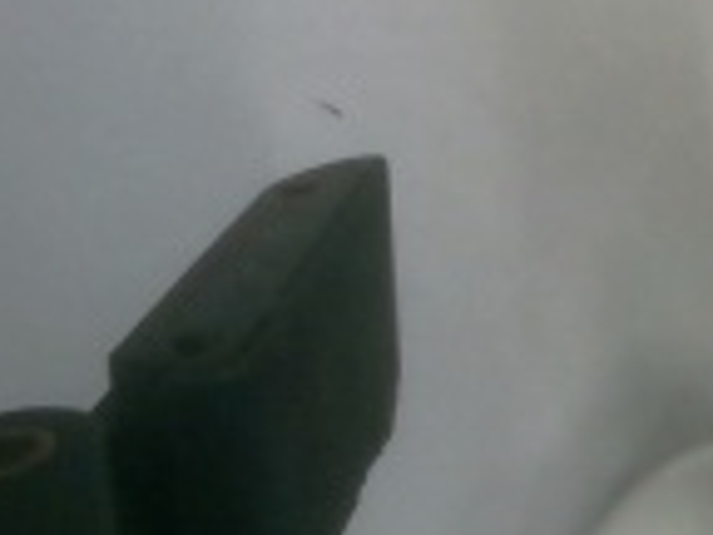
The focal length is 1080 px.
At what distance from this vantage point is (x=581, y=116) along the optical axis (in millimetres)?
151

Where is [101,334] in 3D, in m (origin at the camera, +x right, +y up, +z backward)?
(-0.033, -0.008, -0.159)

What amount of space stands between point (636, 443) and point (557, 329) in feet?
0.07

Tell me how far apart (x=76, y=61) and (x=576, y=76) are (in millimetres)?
68

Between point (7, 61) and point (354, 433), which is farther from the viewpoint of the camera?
point (7, 61)

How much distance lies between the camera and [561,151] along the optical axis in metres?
0.15

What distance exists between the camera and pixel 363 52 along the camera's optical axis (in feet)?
0.50

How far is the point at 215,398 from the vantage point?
7.0 cm

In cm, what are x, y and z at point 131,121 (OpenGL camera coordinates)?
(-2.9, 2.0, -15.5)

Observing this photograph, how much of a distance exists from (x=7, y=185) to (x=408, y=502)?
69 mm

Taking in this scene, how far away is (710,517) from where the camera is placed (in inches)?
5.98

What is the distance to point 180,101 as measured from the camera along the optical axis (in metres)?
0.15

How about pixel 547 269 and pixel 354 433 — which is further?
pixel 547 269

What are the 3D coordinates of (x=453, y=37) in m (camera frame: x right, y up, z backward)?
(0.014, 0.032, -0.151)

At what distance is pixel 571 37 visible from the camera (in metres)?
0.15

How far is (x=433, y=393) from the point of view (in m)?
0.16

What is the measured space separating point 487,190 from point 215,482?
0.09 meters

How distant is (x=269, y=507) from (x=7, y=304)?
9.4cm

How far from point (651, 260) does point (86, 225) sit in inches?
3.05

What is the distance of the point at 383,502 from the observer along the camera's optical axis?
0.16m
